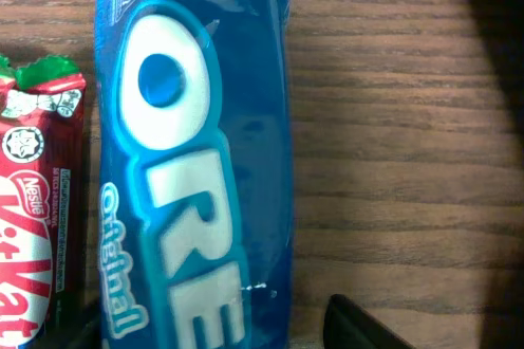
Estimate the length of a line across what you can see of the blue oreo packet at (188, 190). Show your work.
Actual size ≈ 4.1 cm
Edges: (100, 192), (292, 188)
Size in pixels = √((292 - 100)² + (192 - 188)²) = 192 px
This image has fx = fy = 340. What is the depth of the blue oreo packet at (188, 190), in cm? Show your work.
Depth = focal length · actual size / size in pixels = 340 · 4.1 / 192 = 7.3 cm
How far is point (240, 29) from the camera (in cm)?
7.2
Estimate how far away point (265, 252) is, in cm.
7.0
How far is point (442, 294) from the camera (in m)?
0.112
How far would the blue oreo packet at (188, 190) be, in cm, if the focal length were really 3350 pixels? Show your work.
Depth = focal length · actual size / size in pixels = 3350 · 4.1 / 192 = 71.5 cm
